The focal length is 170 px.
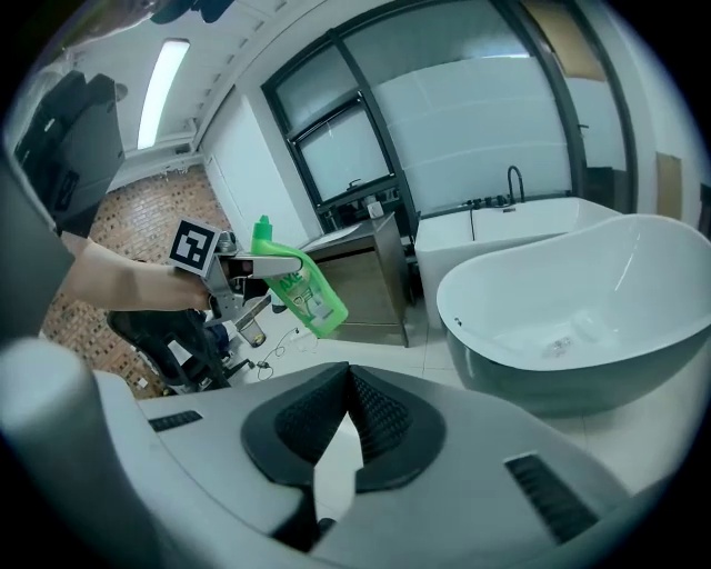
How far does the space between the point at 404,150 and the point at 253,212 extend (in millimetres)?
1685

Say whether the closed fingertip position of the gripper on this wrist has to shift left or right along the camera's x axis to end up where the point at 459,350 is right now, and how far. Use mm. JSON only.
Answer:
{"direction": "right", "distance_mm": 304}

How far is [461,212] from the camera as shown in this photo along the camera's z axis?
1.147 metres

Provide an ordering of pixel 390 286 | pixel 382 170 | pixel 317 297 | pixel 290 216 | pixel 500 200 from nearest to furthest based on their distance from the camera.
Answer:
pixel 317 297
pixel 390 286
pixel 500 200
pixel 382 170
pixel 290 216

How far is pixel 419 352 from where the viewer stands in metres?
0.912

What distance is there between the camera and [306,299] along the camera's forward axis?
0.281 metres

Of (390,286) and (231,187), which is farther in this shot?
(231,187)

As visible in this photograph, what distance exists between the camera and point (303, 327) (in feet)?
5.150

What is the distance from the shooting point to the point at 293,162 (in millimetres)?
1449

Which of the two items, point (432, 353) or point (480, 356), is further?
point (432, 353)

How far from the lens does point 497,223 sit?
0.985 m

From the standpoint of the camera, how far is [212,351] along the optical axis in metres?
0.862

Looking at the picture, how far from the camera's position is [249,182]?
1.474 m

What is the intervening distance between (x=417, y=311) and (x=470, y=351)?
898 millimetres

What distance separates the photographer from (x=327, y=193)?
1594 millimetres

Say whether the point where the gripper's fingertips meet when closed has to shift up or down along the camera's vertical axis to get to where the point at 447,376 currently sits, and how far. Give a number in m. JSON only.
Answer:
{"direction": "down", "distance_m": 0.424}

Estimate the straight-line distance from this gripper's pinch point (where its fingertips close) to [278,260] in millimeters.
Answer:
180

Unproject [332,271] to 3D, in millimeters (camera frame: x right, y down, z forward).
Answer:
(-105, -57, 879)

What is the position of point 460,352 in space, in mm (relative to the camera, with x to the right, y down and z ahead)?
(303, 198, 403)

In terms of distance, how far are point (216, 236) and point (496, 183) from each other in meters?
1.710

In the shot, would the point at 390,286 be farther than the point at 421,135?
No

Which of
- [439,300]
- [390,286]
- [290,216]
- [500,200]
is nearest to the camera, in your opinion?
[439,300]

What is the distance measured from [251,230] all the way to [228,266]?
6.856 ft

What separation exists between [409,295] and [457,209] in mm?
846

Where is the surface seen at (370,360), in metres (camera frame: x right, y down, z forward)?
(0.113, 0.494, 0.996)

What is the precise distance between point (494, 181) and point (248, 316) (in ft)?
10.363

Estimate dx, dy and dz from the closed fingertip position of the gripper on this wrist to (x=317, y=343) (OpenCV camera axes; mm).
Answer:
(-282, 451, 1201)
